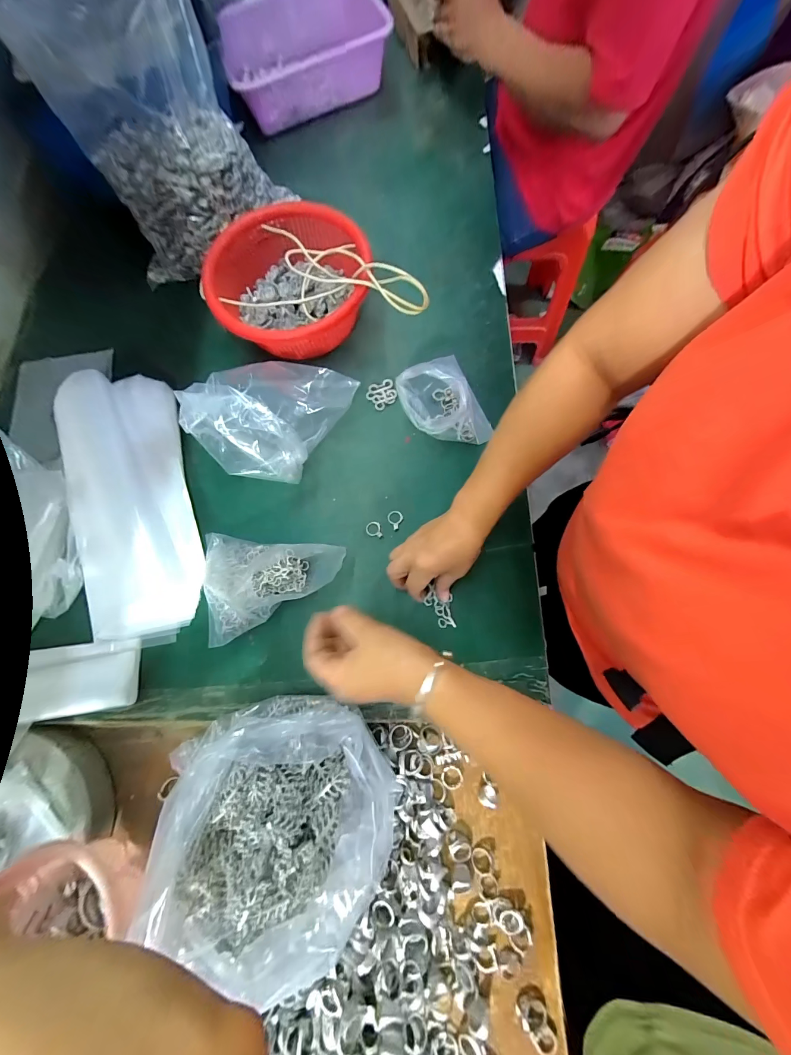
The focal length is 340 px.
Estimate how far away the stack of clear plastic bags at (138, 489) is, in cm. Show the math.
Opposite edges: (102, 373), (152, 639)
Physical size ~ 36.4 cm
Apparent size = sqrt((152 - 102)**2 + (639 - 373)**2) = 271 px
Distance from the camera = focal length * physical size / apparent size = 340 * 36.4 / 271 = 45.7 cm
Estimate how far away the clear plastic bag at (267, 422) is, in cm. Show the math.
Opposite edges: (175, 395), (355, 395)
Physical size ~ 23.2 cm
Apparent size = 355 - 175 = 180 px
Distance from the camera = focal length * physical size / apparent size = 340 * 23.2 / 180 = 43.8 cm
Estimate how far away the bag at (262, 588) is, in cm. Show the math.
Opposite edges: (206, 554), (346, 554)
Physical size ~ 17.5 cm
Apparent size = 346 - 206 = 140 px
Distance from the camera = focal length * physical size / apparent size = 340 * 17.5 / 140 = 42.5 cm
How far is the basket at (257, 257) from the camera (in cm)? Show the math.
Opposite edges: (202, 288), (367, 289)
Physical size ~ 23.8 cm
Apparent size = sqrt((367 - 202)**2 + (289 - 288)**2) = 165 px
Distance from the camera = focal length * physical size / apparent size = 340 * 23.8 / 165 = 49.0 cm
